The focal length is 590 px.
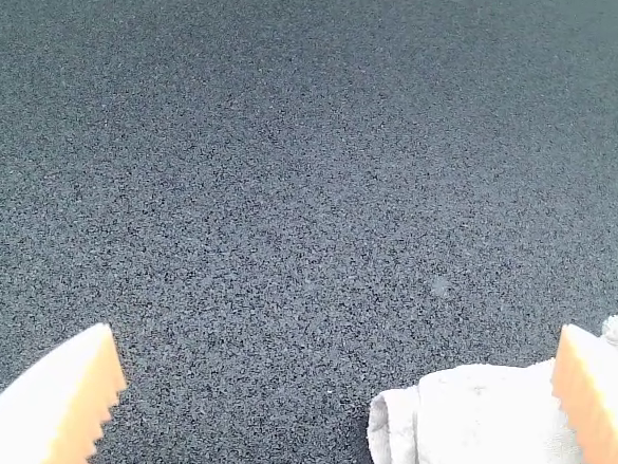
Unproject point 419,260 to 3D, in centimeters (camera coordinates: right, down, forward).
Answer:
(7.0, 1.8, 36.4)

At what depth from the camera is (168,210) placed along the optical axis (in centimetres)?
34.6

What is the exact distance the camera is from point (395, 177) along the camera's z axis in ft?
1.301

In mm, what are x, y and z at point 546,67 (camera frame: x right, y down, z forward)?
(235, -168, 520)

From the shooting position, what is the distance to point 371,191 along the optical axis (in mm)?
385

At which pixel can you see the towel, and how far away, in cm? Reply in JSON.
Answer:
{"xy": [484, 419], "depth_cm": 26.8}

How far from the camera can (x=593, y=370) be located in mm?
98

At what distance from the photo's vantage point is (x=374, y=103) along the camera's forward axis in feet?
1.415

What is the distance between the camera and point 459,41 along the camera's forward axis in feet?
1.650

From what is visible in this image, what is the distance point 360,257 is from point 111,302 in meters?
0.153

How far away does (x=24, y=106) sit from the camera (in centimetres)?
36.5

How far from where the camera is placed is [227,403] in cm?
29.2

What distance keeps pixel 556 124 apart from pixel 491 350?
241 millimetres

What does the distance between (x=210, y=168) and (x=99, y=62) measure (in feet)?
0.447

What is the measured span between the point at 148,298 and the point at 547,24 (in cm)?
51.7

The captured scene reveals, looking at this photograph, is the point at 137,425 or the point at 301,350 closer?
the point at 137,425

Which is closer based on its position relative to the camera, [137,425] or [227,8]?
[137,425]
